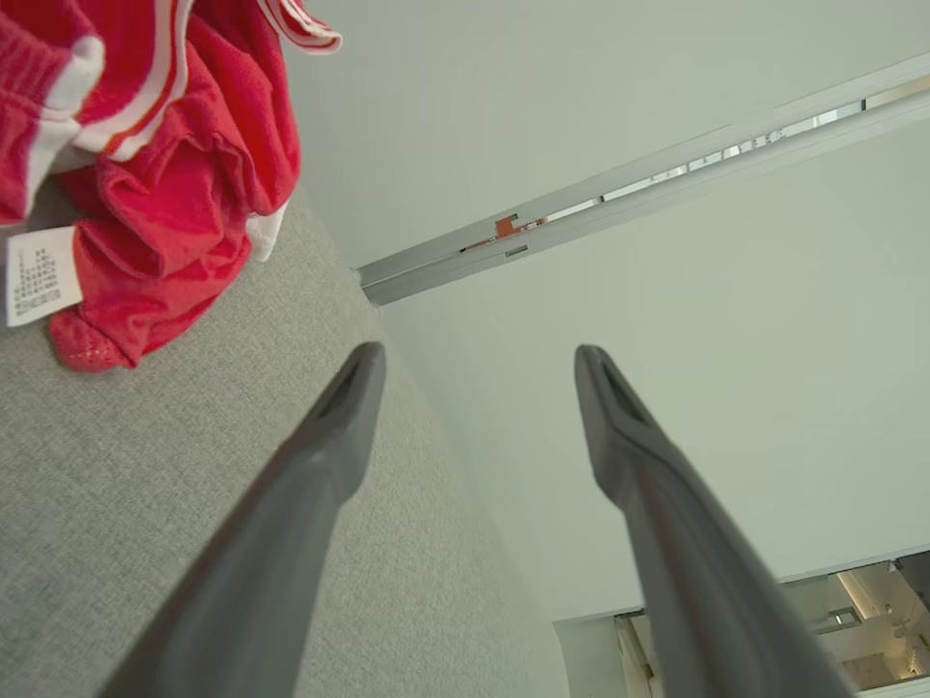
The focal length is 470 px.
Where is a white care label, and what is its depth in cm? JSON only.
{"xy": [44, 289], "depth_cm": 14.4}
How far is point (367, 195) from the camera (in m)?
0.690
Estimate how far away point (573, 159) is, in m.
0.650
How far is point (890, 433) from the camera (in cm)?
84.6
